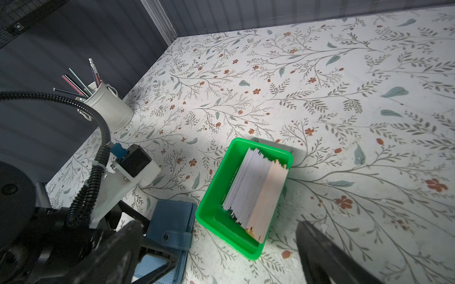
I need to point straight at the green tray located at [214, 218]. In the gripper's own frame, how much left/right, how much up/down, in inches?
0.2 in left, then 4.6 in down

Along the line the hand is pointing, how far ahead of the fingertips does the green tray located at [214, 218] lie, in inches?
approximately 3.9 in

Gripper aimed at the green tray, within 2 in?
no

